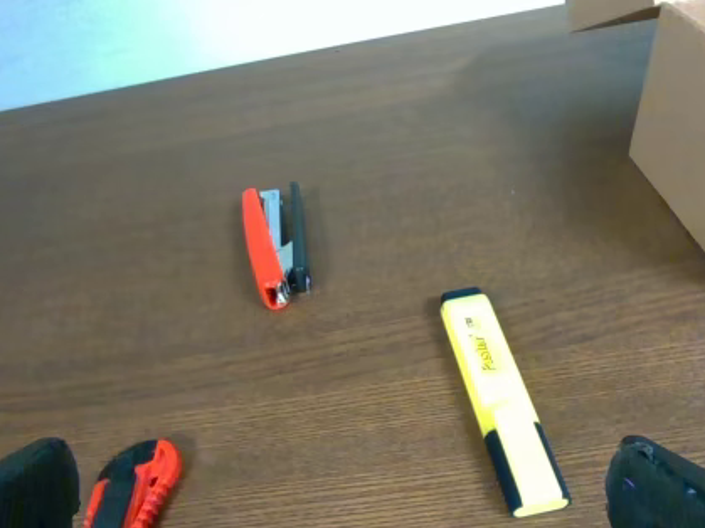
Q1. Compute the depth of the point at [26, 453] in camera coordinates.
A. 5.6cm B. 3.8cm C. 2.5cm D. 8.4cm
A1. D

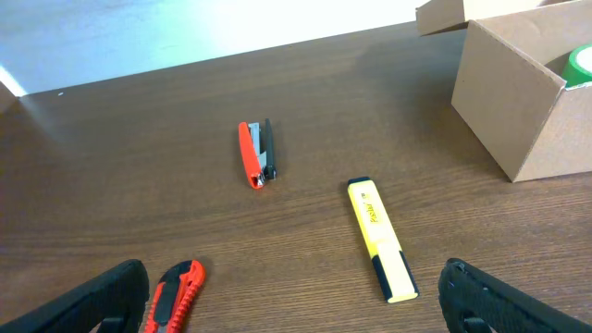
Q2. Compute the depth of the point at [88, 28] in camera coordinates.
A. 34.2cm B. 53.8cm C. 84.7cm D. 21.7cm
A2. B

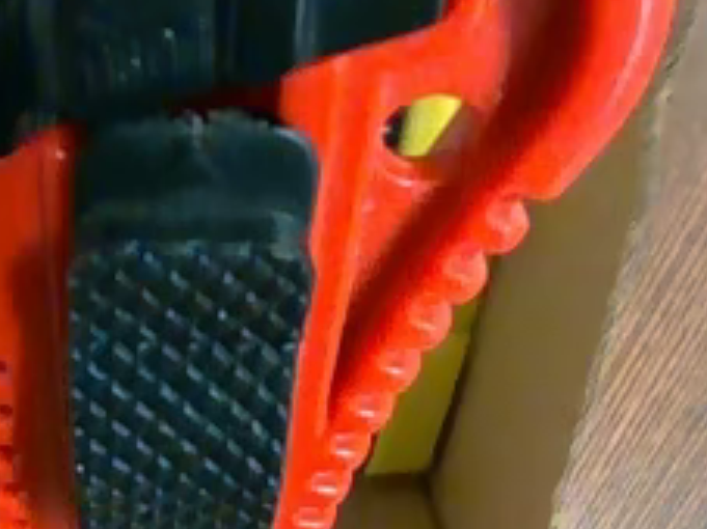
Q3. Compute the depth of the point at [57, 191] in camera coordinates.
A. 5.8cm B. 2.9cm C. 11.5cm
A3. A

